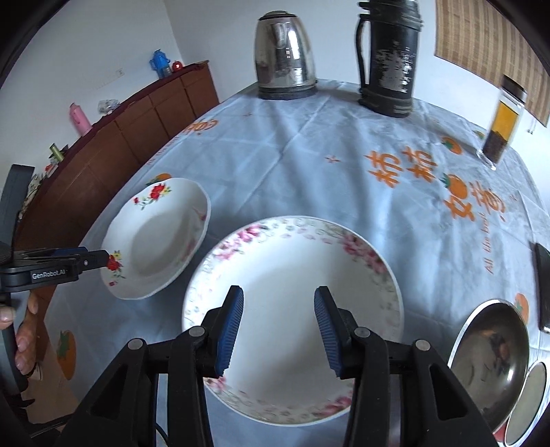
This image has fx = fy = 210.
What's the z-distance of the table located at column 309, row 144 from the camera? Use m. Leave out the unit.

0.318

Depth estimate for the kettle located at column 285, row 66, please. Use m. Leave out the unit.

0.389

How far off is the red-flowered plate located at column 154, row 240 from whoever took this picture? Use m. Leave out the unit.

0.248

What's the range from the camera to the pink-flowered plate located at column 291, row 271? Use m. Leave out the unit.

0.199

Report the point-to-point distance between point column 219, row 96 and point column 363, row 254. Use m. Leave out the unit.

2.623

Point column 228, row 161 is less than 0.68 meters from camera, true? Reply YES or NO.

YES

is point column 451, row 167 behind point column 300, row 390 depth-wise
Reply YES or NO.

YES

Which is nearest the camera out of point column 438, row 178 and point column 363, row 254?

point column 363, row 254

